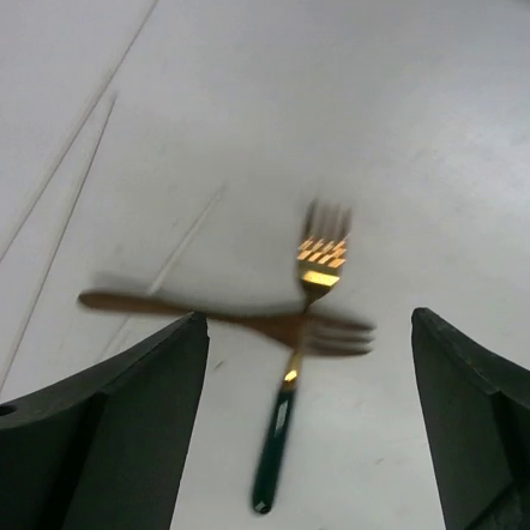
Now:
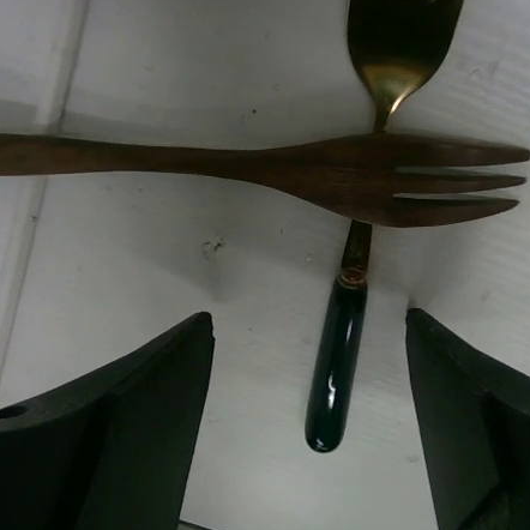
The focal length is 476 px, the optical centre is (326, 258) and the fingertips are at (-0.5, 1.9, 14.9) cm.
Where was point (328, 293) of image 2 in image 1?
[274, 397]
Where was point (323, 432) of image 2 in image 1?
[264, 495]
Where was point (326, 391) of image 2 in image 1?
[268, 460]
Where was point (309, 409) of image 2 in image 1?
[255, 477]
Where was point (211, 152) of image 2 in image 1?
[229, 314]
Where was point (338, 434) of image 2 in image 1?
[272, 500]
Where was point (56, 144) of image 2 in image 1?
[155, 304]
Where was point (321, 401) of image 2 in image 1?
[264, 468]
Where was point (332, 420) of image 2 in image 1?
[270, 486]
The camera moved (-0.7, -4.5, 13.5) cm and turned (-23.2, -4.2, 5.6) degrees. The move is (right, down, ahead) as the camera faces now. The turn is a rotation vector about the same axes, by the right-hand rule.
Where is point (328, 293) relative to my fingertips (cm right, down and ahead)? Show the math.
In image 1: (274, 397)
Lens distortion: small
Corrected for the turn = (274, 397) rotated by (23.2, 4.2, -5.6) degrees = (315, 203)
Disparity in y = 203 - 293 = -90 px
Pixels from centre = 203 - 258 = -55 px
Depth = (focal length * move down - pixels from centre * move ahead) / disparity = (476 * (-4.5) - (-55) * 13.5) / (-90) = (-2142 - (-742.5)) / (-90) = -1399.5 / (-90) = 15.6 cm
Right of the camera = (x - centre x) * depth / focal length = (328 - 326) * 15.6 / 476 = 0.1 cm
Down from the camera = (y - centre y) * depth / focal length = (293 - 258) * 15.6 / 476 = 1.1 cm
Offset = (right, down, depth) - fingertips = (0.1, 1.1, 15.6) - (-0.5, 1.9, 14.9) = (0.6, -0.8, 0.7) cm
Would the fingertips close on that exact spot? maybe
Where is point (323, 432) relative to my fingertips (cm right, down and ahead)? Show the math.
In image 1: (264, 495)
Lens distortion: small
Corrected for the turn = (264, 495) rotated by (23.2, 4.2, -5.6) degrees = (316, 287)
Disparity in y = 287 - 432 = -145 px
Pixels from centre = 287 - 258 = 29 px
Depth = (focal length * move down - pixels from centre * move ahead) / disparity = (476 * (-4.5) - 29 * 13.5) / (-145) = (-2142 - 391.5) / (-145) = -2533.5 / (-145) = 17.5 cm
Right of the camera = (x - centre x) * depth / focal length = (323 - 326) * 17.5 / 476 = -0.1 cm
Down from the camera = (y - centre y) * depth / focal length = (432 - 258) * 17.5 / 476 = 6.4 cm
Offset = (right, down, depth) - fingertips = (-0.1, 6.4, 17.5) - (-0.5, 1.9, 14.9) = (0.4, 4.5, 2.6) cm
Would the fingertips close on that exact spot? no
